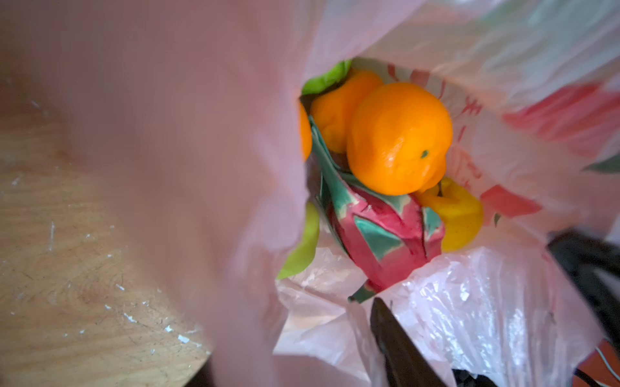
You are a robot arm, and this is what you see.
Tool tip up/down in camera frame to the orange at pixel (399, 141): Up.
L/R of the orange at pixel (399, 141) w.r.t. gripper: Right.
L/R offset to the pink-and-green dragon fruit at pixel (388, 231): Right by 58 mm.
